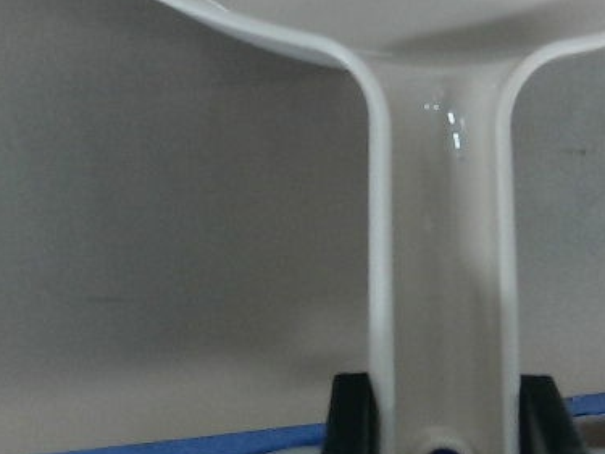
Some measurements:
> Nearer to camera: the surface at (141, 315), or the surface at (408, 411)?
the surface at (408, 411)
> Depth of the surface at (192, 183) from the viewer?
about 24.6 cm
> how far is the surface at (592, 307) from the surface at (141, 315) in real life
about 15.3 cm
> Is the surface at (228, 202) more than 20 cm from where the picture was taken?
yes
